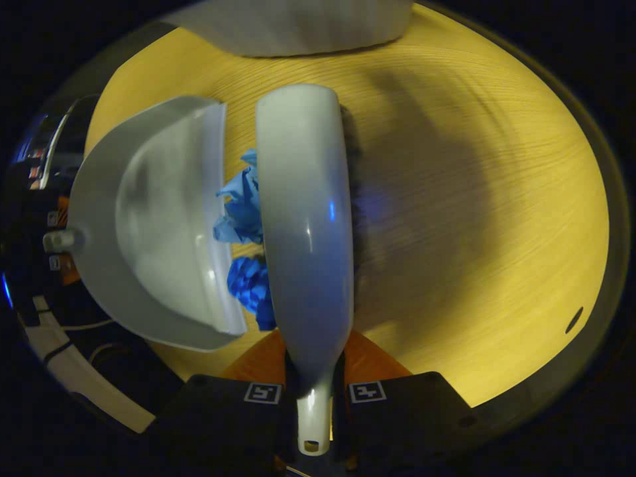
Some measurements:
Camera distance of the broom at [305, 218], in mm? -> about 80 millimetres
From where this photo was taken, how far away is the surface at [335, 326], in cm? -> about 8.6 centimetres
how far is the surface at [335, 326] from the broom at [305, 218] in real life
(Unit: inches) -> about 2.1 inches
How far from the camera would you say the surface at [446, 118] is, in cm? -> about 9.1 centimetres
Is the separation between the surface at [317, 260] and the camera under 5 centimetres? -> no
